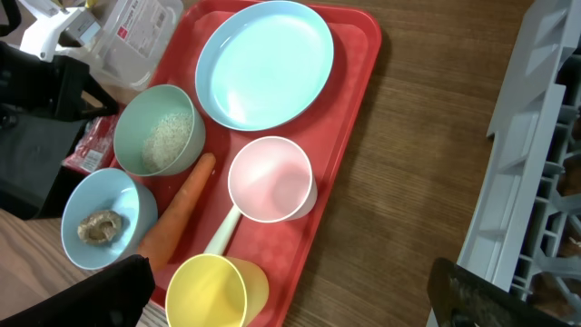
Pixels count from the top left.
(1) What advance is still needed to bring the fingertips level with the carrot? Round it.
Solution: 7 inches or so.
(2) Sideways, where's the carrot compared to the fingertips? Round it.
Solution: Maybe 6 inches to the left.
(3) How distant is the pale blue bowl seen at (107,191) from the gripper fingertips? Round it.
Solution: I'd put it at 15 inches.
